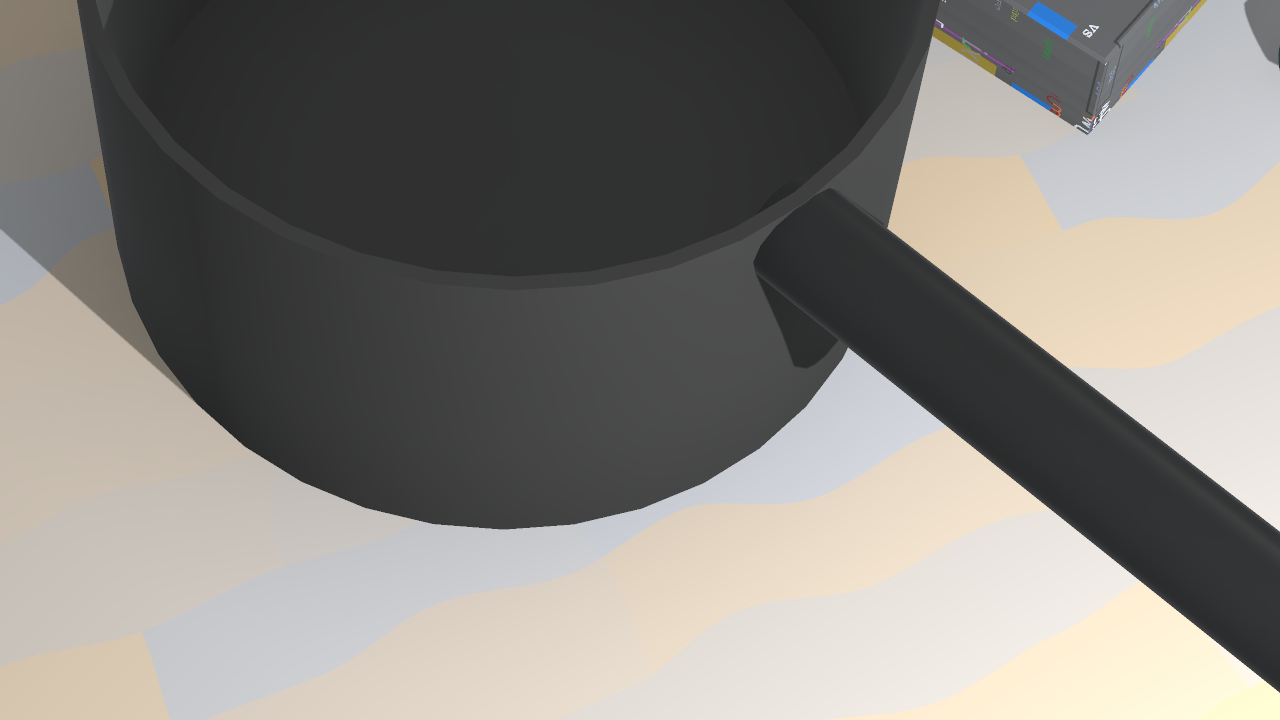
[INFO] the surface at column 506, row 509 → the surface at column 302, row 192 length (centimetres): 9.1
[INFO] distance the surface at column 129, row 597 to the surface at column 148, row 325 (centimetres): 6.1
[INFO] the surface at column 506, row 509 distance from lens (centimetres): 81.4
